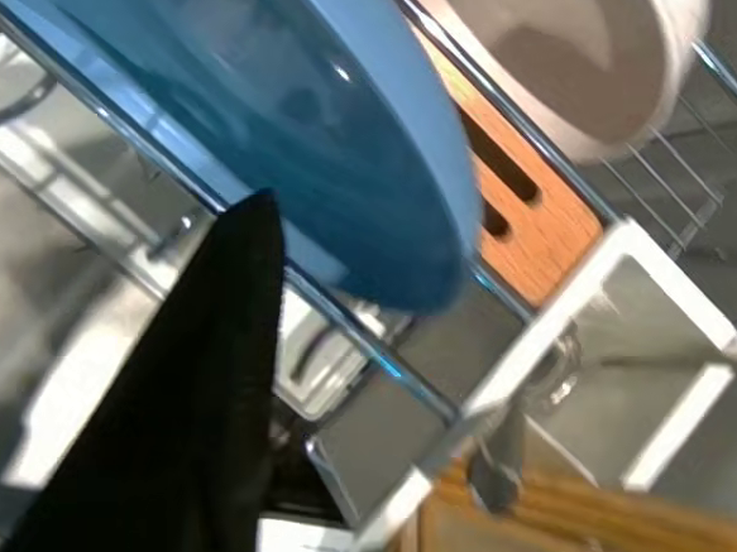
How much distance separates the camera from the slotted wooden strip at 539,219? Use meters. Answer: About 0.280 meters
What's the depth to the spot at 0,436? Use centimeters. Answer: About 78.4 centimeters
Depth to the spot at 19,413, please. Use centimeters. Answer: About 78.4 centimeters
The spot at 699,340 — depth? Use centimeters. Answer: About 29.7 centimeters
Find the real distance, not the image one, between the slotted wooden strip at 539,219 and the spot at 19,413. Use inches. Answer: About 25.2 inches
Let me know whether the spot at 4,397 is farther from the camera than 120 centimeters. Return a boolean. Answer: False
